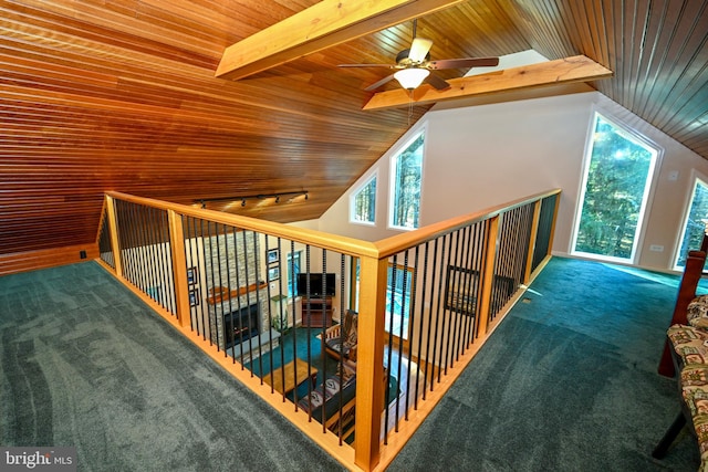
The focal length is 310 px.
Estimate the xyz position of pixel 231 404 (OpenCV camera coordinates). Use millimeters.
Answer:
(-637, 877, 1619)

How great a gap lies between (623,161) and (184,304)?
6.03 m

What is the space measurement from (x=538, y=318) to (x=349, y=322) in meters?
4.08

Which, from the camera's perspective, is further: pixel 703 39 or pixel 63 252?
pixel 63 252

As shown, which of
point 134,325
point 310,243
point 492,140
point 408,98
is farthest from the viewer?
point 492,140

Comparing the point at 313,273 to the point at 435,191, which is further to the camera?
the point at 313,273

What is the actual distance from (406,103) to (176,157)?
3275mm

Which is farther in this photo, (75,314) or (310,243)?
(75,314)

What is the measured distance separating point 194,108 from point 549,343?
3993mm

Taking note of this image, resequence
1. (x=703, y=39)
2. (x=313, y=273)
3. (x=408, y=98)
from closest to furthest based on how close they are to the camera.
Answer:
(x=703, y=39) → (x=408, y=98) → (x=313, y=273)

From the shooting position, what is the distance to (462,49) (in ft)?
13.1

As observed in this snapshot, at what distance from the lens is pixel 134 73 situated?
269cm

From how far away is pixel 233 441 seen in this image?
140cm

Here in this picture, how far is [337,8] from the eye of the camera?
2.01 metres

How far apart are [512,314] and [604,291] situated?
5.20ft

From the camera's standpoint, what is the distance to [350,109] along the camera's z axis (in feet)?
15.9

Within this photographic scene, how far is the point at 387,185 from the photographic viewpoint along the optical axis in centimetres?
718

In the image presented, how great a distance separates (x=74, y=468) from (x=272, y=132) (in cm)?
398

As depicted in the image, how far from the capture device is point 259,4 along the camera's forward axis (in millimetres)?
2455

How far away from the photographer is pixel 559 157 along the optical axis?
496 cm

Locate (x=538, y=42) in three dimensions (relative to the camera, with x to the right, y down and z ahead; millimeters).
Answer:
(2282, -2399, 3848)

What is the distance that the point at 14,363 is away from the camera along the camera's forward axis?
2012 mm

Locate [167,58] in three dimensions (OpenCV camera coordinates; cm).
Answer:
(-161, -154, 269)
